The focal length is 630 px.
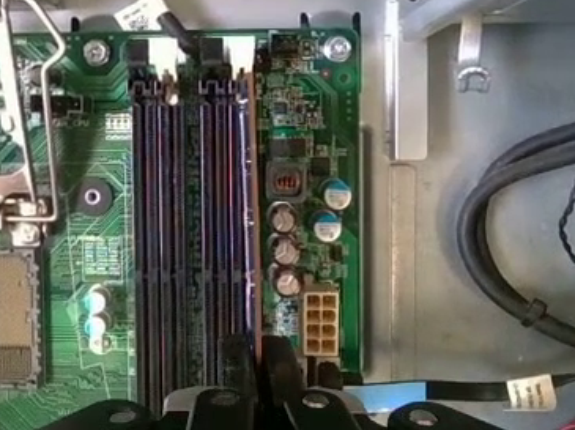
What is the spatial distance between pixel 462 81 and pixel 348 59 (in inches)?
1.45

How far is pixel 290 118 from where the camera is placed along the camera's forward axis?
0.611 feet

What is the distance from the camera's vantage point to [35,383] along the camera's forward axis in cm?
18.7

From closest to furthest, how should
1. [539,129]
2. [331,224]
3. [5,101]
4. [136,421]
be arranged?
1. [136,421]
2. [5,101]
3. [331,224]
4. [539,129]

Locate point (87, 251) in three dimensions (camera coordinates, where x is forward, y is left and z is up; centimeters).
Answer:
(18.6, 6.1, -1.1)

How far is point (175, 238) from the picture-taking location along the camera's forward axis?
18.2cm

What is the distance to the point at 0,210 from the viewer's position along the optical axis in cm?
17.7

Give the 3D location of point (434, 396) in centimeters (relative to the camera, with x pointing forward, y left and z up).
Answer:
(19.4, -4.2, -5.3)

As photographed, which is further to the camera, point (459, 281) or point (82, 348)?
point (459, 281)

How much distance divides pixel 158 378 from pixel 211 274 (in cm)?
3.5

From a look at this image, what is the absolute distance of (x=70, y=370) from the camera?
7.46 inches

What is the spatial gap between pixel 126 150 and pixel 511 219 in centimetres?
12.5

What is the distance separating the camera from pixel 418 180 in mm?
207

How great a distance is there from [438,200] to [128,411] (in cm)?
13.3

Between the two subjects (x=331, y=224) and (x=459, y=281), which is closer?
(x=331, y=224)

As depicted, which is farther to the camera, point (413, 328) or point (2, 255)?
point (413, 328)

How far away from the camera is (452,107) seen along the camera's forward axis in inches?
8.08

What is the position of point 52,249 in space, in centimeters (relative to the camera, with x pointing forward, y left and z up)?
(18.5, 7.2, -1.1)

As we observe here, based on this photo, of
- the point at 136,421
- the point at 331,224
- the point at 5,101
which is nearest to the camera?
the point at 136,421

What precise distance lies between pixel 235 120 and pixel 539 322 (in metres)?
0.11

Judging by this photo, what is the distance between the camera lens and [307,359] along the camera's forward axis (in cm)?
18.5

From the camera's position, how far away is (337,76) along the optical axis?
0.19 m

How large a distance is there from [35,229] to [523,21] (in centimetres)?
16.1
